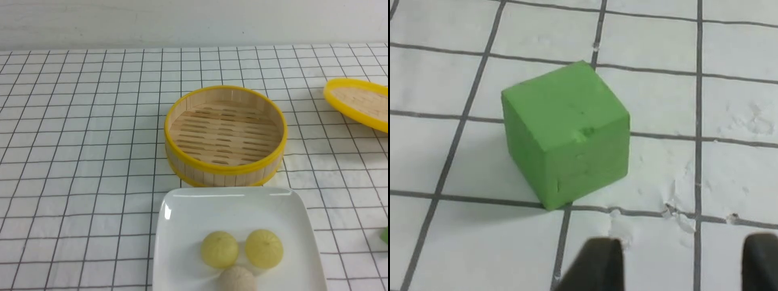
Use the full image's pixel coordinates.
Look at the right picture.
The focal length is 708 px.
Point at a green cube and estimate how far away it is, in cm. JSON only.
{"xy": [565, 133], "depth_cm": 23.8}
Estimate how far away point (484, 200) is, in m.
0.259
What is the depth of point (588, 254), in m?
0.105
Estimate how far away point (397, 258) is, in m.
0.240
